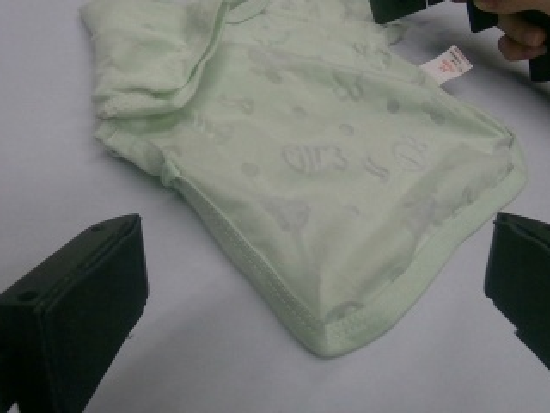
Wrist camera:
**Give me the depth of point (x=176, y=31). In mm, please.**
That's 201 mm.

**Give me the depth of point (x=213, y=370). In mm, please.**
That's 118 mm.

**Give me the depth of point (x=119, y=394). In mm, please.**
That's 108 mm.

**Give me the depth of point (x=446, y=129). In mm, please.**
That's 226 mm.

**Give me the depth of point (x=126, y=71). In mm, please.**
That's 172 mm.

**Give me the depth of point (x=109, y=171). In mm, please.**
That's 155 mm.

